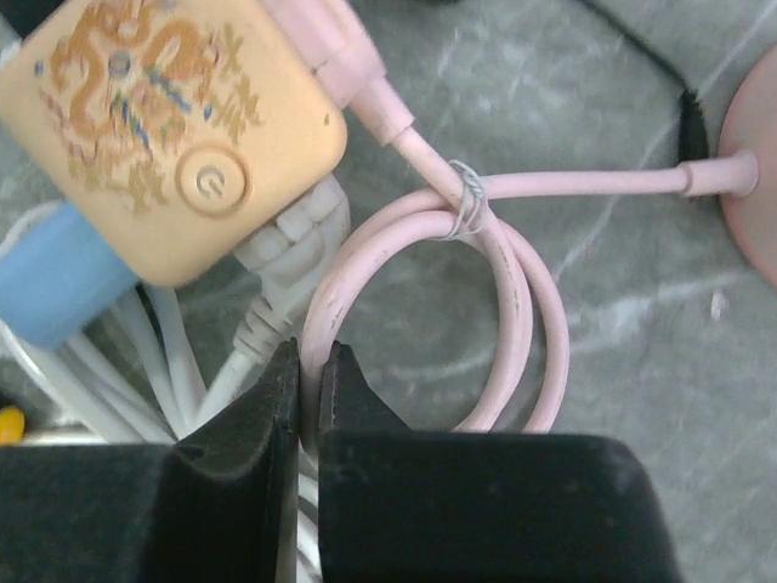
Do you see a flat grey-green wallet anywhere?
no
Can you see the tan cube socket?
yes
Locate a blue cylinder and estimate the distance from the camera (meters).
52,273, 0.13 metres
Locate a white plug with one point.
296,243
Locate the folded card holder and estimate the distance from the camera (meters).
I'd need a view that shows the folded card holder, and this one doesn't.
What's the distance from the claw tips to the pink plug at 341,41? Tell me briefly.
My estimate: 0.08 metres.
